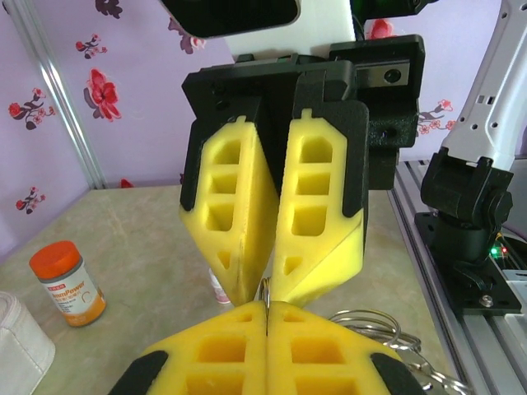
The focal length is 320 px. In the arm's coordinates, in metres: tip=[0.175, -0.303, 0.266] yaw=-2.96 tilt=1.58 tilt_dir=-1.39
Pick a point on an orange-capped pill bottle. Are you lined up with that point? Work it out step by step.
Orange-capped pill bottle: at (59, 265)
Where the gripper would land if it went straight down: (267, 298)
Offset right in the picture ≈ -0.276 m
Offset up in the picture ≈ 0.221 m
Picture right, in the arm's axes = (cos(yaw), sin(yaw)) = (cos(-2.96), sin(-2.96)) = (-0.984, -0.181)
Picture up, in the arm's axes = (-sin(yaw), cos(yaw)) = (0.181, -0.984)
Move = offset right × picture right + offset up × picture up = -0.276 × (-0.984, -0.181) + 0.221 × (0.181, -0.984) = (0.312, -0.168) m
New position = tip + move = (0.175, -0.303) + (0.312, -0.168) = (0.487, -0.471) m
Length of the move = √(0.312² + (-0.168)²) = 0.354 m
Lined up (within 0.02 m)? 0.354 ≥ 0.02, so no
